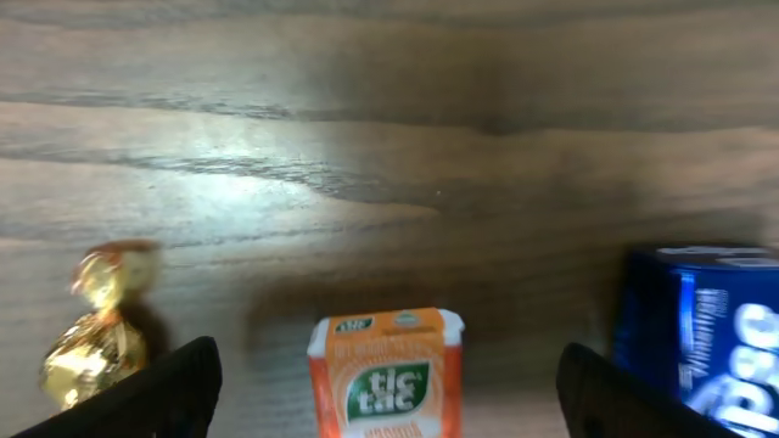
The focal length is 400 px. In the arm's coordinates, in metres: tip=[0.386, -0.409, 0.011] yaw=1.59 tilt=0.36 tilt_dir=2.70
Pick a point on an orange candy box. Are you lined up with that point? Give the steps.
Orange candy box: pixel (390, 372)
Where the gripper would land: (381, 365)
Offset right in the image ≈ 0.002 m
Offset up in the image ≈ -0.002 m
Image right, in the arm's axes = (cos(yaw), sin(yaw)) = (cos(1.59), sin(1.59)) = (-0.019, 1.000)
Image up, in the arm's axes = (-sin(yaw), cos(yaw)) = (-1.000, -0.019)
Move = offset right × image right + offset up × image up = 0.002 × (-0.019, 1.000) + (-0.002) × (-1.000, -0.019) = (0.002, 0.002) m
Target = tip + move = (0.386, -0.409) + (0.002, 0.002) = (0.388, -0.407) m
Distance to move = √(0.002² + 0.002²) = 0.003 m
Lined up (within 0.02 m)? 0.003 < 0.02, so yes
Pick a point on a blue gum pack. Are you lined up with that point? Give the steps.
Blue gum pack: pixel (705, 335)
Where the gripper would land: (381, 365)
Offset right in the image ≈ 0.079 m
Offset up in the image ≈ 0.007 m
Image right, in the arm's axes = (cos(yaw), sin(yaw)) = (cos(1.59), sin(1.59)) = (-0.019, 1.000)
Image up, in the arm's axes = (-sin(yaw), cos(yaw)) = (-1.000, -0.019)
Move = offset right × image right + offset up × image up = 0.079 × (-0.019, 1.000) + 0.007 × (-1.000, -0.019) = (-0.009, 0.079) m
Target = tip + move = (0.386, -0.409) + (-0.009, 0.079) = (0.377, -0.330) m
Distance to move = √((-0.009)² + 0.079²) = 0.080 m
Lined up (within 0.02 m)? 0.080 ≥ 0.02, so no
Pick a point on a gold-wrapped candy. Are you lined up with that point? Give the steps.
Gold-wrapped candy: pixel (105, 323)
Where the gripper would land: (381, 365)
Offset right in the image ≈ -0.073 m
Offset up in the image ≈ 0.006 m
Image right, in the arm's axes = (cos(yaw), sin(yaw)) = (cos(1.59), sin(1.59)) = (-0.019, 1.000)
Image up, in the arm's axes = (-sin(yaw), cos(yaw)) = (-1.000, -0.019)
Move = offset right × image right + offset up × image up = -0.073 × (-0.019, 1.000) + 0.006 × (-1.000, -0.019) = (-0.005, -0.073) m
Target = tip + move = (0.386, -0.409) + (-0.005, -0.073) = (0.381, -0.482) m
Distance to move = √((-0.005)² + (-0.073)²) = 0.073 m
Lined up (within 0.02 m)? 0.073 ≥ 0.02, so no
